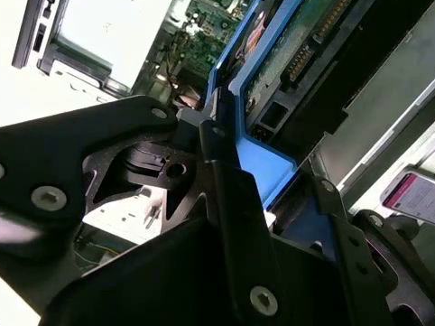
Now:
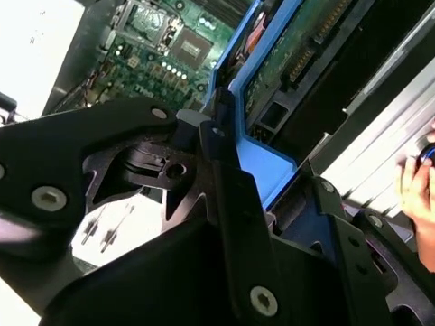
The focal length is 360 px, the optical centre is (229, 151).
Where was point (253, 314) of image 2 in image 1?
on the gripper
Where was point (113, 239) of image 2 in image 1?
hidden
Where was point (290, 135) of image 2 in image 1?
moved
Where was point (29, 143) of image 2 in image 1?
on the gripper
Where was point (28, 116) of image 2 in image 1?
[123, 80]
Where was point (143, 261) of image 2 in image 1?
on the gripper
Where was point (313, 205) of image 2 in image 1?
on the gripper
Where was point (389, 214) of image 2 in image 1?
out of view
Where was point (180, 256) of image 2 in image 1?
on the gripper
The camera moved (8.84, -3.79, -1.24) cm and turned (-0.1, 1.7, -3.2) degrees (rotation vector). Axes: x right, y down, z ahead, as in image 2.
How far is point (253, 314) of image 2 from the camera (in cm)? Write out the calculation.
In image 1: it moves with the camera, so can't triangulate
Depth ≈ 6.2 cm
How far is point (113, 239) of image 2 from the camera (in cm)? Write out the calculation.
In image 1: hidden, so can't triangulate
Depth ≈ 61.9 cm
